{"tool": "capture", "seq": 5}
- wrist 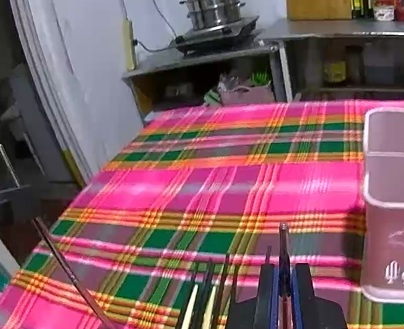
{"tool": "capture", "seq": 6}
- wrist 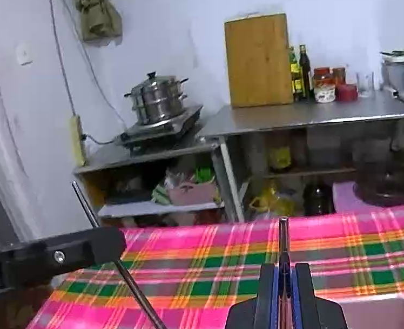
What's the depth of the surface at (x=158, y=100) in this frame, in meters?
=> Roughly 1.469 metres from the viewpoint.
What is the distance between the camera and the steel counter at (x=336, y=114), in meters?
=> About 1.193 metres.
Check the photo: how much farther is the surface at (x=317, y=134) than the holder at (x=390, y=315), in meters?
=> Roughly 1.271 metres farther from the camera.
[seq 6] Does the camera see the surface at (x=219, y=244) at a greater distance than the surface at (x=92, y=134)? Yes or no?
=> no
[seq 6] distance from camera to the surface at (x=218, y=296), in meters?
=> Its depth is about 0.491 metres.
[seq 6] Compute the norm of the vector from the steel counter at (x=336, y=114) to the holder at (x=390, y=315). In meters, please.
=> About 1.072 metres.
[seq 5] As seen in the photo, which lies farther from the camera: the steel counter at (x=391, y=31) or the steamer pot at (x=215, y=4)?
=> The more distant is the steamer pot.
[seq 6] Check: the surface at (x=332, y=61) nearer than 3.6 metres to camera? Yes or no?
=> yes
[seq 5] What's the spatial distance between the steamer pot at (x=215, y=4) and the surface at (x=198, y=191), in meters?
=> About 1.148 metres apart.
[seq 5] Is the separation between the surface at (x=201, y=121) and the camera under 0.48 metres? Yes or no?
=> no
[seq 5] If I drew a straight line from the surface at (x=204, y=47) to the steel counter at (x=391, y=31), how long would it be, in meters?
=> That's roughly 0.763 metres.
